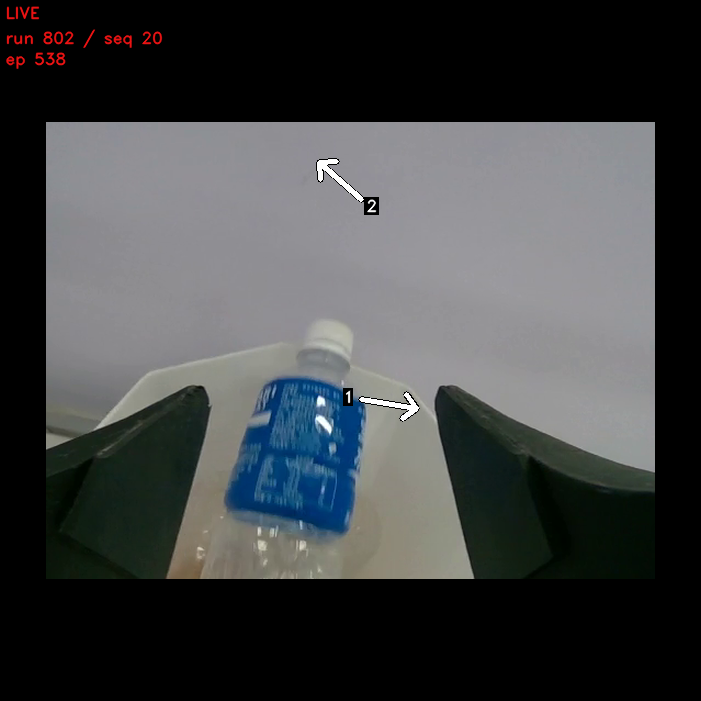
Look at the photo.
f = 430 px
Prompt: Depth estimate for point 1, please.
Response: about 10.7 inches

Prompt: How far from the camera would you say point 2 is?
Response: about 12.0 inches

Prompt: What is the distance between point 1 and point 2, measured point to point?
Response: about 7.3 inches

